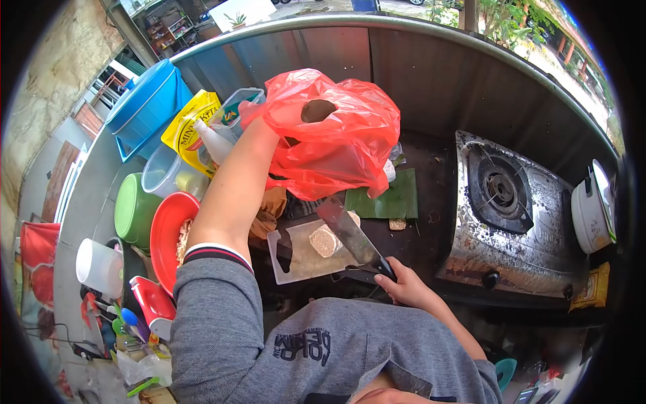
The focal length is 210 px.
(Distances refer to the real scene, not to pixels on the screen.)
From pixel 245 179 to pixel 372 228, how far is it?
0.347 metres

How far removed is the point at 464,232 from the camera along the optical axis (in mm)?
333

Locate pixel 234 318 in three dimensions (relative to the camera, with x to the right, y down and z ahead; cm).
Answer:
(-7.6, 10.7, 16.6)

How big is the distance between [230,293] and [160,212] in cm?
60.0

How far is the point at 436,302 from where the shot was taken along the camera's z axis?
0.292 meters

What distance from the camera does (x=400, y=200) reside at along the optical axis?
50.0cm

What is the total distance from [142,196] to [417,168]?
3.107ft

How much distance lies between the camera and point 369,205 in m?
0.520

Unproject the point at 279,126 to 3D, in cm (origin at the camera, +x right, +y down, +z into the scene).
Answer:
(-4.2, -9.5, 23.3)

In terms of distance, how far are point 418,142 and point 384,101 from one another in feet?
1.028

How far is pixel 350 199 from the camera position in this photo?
1.776 ft

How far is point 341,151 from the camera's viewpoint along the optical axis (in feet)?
1.279

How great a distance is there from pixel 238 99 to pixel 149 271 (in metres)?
0.813

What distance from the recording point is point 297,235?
532 mm

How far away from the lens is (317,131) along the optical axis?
24.1 cm

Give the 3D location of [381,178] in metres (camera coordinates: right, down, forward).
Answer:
(0.104, -0.043, 0.312)

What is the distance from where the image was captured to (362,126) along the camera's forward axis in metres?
0.251

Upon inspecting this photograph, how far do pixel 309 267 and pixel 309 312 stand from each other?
0.224 metres
